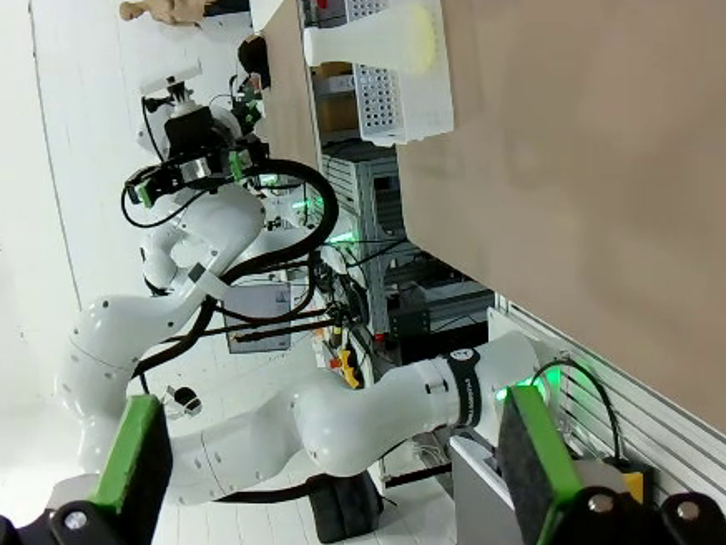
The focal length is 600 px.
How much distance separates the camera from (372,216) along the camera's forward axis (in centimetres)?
193.5

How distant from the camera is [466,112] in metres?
0.75

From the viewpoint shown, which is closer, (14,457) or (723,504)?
(723,504)

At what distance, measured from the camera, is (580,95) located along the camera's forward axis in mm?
510

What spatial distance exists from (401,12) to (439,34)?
0.06 meters

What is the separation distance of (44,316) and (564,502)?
15.673 feet

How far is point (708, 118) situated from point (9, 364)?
4881 mm

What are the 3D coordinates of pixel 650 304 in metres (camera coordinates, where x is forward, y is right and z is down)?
(0.473, 0.244, 0.029)

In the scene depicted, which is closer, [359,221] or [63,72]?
[359,221]

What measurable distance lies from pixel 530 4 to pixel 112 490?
58.5cm

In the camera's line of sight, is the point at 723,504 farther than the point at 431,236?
No

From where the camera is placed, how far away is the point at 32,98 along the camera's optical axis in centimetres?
381.8

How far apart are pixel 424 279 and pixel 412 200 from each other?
124.4 centimetres

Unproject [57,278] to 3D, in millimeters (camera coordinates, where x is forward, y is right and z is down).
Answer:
(4162, -2305, 61)

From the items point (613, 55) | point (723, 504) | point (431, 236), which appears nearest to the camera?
point (613, 55)

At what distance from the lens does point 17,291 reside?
4055 millimetres

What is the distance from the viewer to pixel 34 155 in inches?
153.80

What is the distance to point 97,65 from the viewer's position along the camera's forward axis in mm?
3957

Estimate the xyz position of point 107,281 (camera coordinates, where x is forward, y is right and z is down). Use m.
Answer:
(4.339, -1.955, 0.082)

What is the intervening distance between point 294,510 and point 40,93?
3.36 metres

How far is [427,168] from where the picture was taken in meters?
0.91

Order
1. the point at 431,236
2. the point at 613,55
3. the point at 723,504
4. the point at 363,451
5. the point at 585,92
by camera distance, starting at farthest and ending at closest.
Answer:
the point at 431,236 → the point at 363,451 → the point at 723,504 → the point at 585,92 → the point at 613,55

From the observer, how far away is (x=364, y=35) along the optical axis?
817 mm
